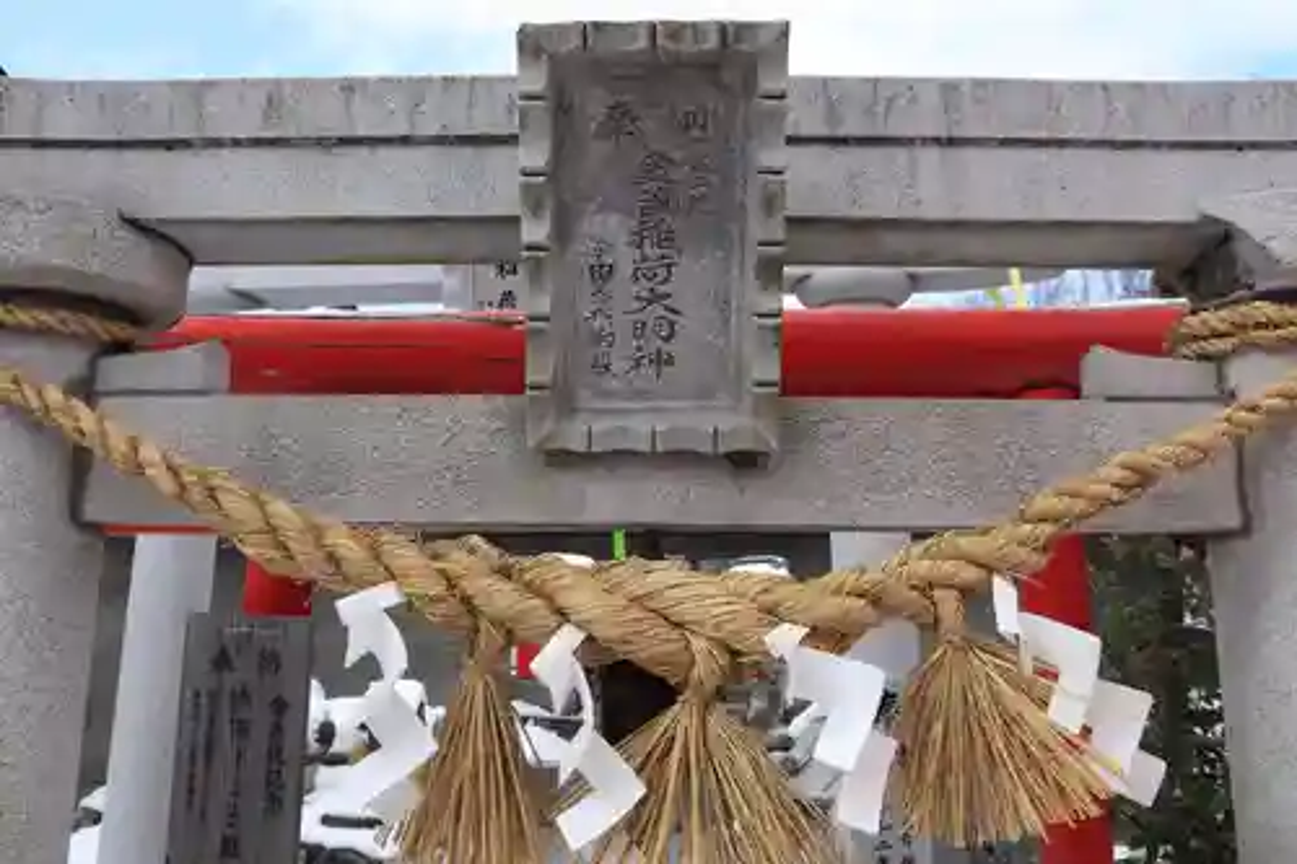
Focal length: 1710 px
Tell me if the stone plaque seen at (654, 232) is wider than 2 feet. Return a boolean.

false

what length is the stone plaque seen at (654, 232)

2 feet

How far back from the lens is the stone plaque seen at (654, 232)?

9 feet

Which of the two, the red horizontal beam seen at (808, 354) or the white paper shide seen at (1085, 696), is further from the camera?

the red horizontal beam

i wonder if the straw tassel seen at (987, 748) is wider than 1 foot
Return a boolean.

false

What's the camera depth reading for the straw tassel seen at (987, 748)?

8 feet

